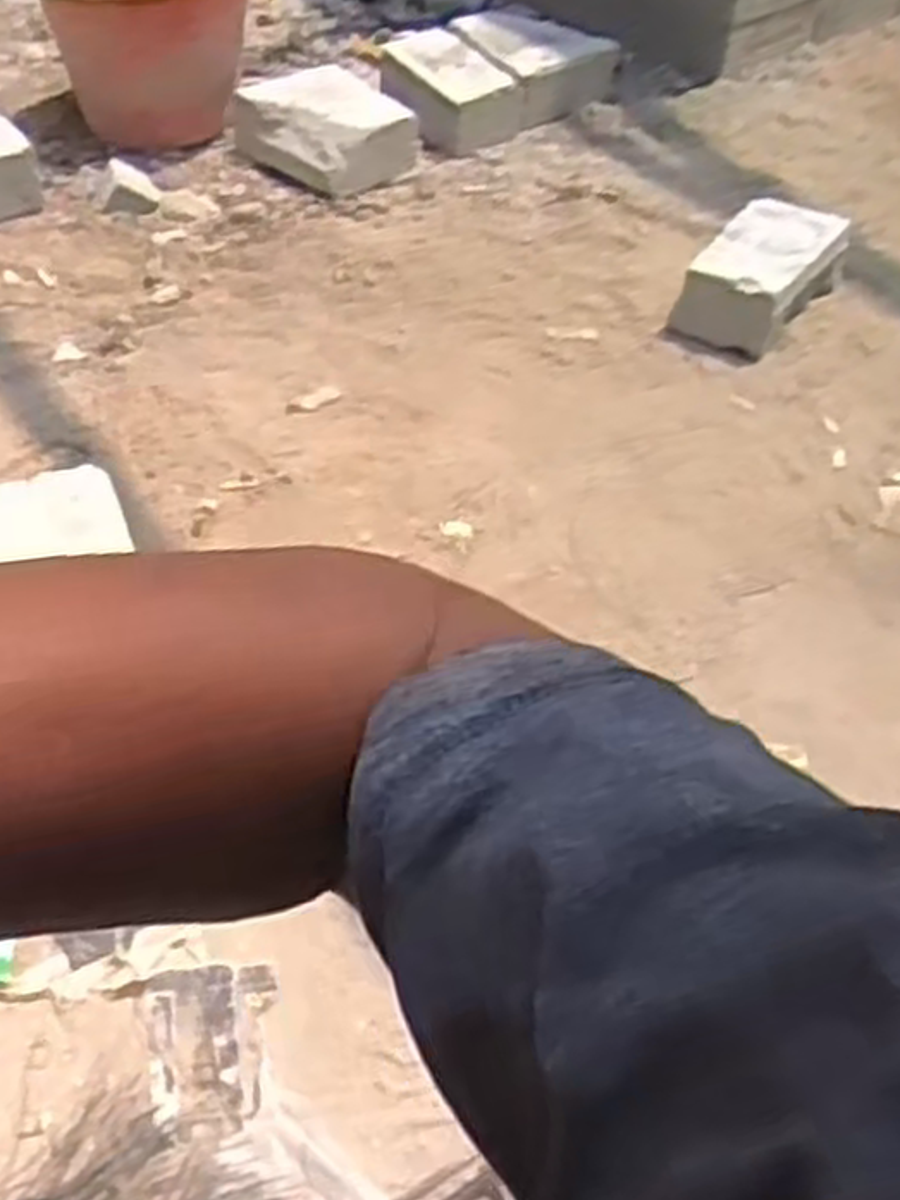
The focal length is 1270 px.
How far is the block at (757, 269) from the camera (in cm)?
137.0
